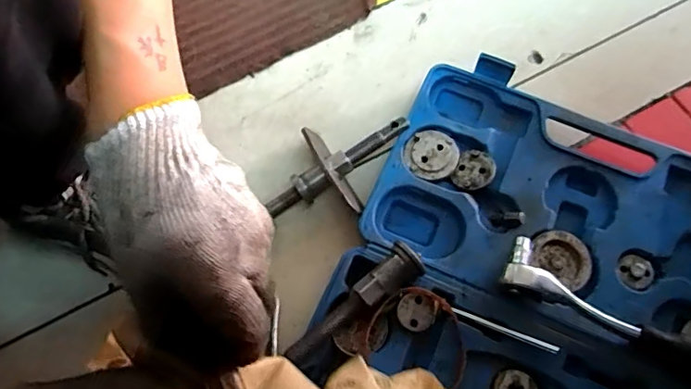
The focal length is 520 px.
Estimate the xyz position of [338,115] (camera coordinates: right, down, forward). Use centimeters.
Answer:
(-0.7, -8.0, 52.4)

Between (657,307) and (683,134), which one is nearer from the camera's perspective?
(657,307)

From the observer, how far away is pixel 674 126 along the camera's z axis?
51.8 cm

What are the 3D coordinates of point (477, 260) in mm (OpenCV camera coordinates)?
(113, 57, 446)

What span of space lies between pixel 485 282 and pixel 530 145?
139 millimetres

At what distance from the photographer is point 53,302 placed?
1.546 ft

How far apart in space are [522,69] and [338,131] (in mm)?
203

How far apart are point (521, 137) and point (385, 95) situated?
140mm

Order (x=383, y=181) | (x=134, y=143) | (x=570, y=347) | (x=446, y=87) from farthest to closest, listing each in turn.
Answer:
1. (x=446, y=87)
2. (x=383, y=181)
3. (x=570, y=347)
4. (x=134, y=143)

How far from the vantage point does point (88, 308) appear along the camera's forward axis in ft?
1.477

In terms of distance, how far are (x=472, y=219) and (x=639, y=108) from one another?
0.223 meters

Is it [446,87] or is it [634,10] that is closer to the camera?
[446,87]

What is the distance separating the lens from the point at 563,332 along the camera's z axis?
0.419 metres

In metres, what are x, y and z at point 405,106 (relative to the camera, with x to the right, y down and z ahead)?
(0.061, -0.090, 0.529)

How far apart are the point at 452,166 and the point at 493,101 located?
0.271 feet

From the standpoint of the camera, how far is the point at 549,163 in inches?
18.74

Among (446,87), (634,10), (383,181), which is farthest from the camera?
(634,10)

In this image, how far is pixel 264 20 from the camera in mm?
558

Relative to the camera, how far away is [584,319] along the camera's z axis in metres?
0.423

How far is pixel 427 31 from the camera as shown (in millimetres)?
556

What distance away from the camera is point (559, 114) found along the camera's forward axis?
19.50 inches

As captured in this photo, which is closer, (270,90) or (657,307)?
(657,307)

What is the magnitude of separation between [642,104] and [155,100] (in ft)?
1.576
